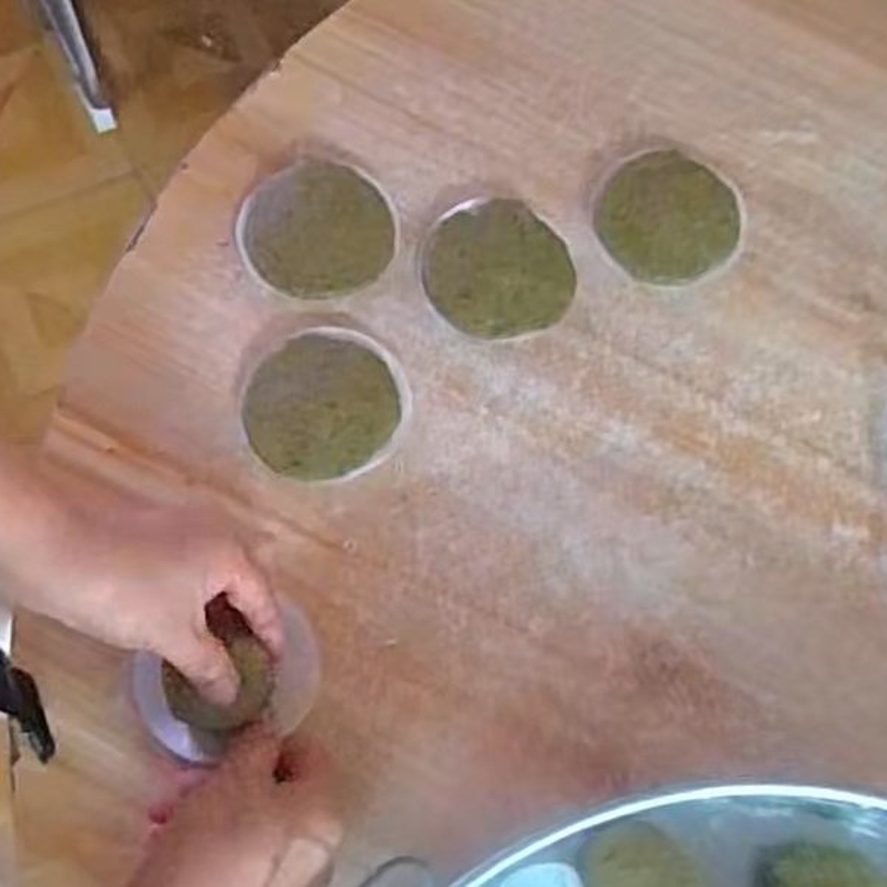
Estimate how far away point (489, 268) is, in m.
0.540
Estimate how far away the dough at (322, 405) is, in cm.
51.7
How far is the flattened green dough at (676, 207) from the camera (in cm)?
55.8
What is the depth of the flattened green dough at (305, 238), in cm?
55.0
